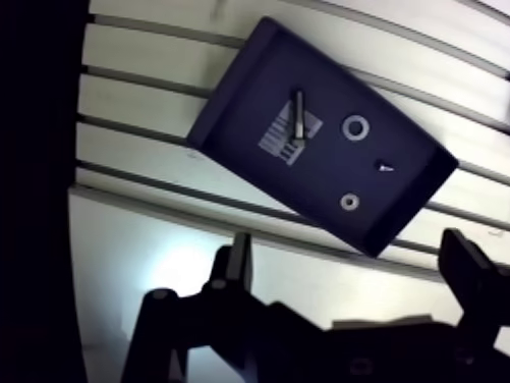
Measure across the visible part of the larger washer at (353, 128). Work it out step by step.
Actual size ~ 2.4 cm
Opposite edges: (342, 128), (370, 128)
Apparent size = 370 - 342 = 28 px
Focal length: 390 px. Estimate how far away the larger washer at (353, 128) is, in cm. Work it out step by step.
Depth = focal length * actual size / apparent size = 390 * 2.4 / 28 = 33.4 cm
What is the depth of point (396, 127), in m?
0.335
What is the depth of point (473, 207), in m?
0.372
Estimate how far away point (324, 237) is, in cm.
39.5
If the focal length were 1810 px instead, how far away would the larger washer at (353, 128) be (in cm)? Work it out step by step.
Depth = focal length * actual size / apparent size = 1810 * 2.4 / 28 = 155.1 cm
